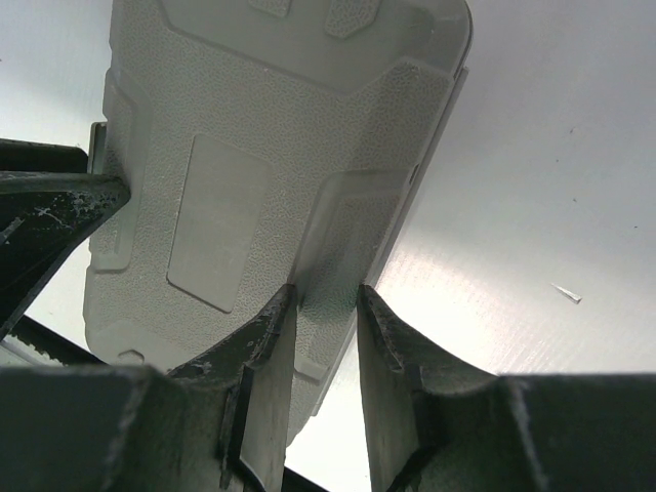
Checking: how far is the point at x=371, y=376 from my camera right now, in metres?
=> 0.097
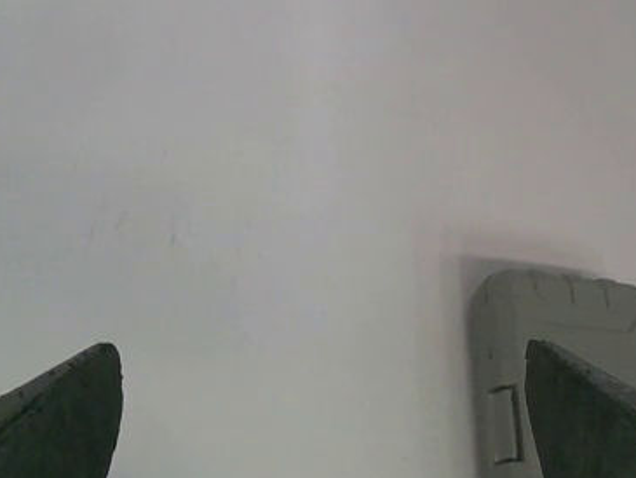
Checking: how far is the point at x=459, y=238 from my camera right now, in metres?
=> 0.481
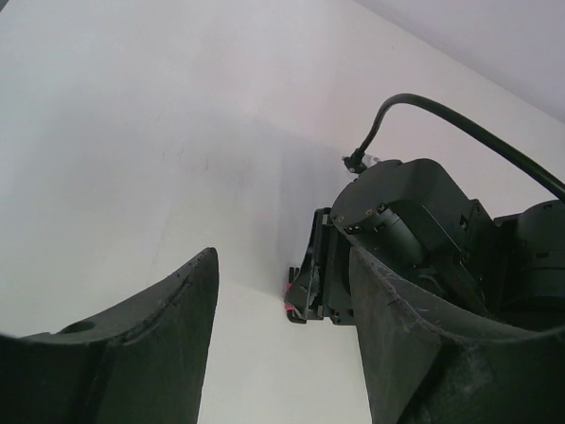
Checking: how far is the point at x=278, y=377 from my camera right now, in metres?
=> 0.373
